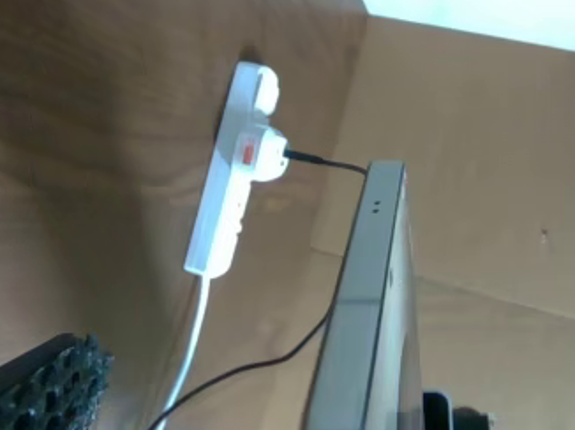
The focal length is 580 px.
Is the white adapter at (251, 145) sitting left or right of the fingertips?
left
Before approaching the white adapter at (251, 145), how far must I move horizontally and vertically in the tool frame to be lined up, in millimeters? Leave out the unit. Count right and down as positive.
-108, 137
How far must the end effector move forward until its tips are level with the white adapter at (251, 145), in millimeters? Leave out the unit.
399
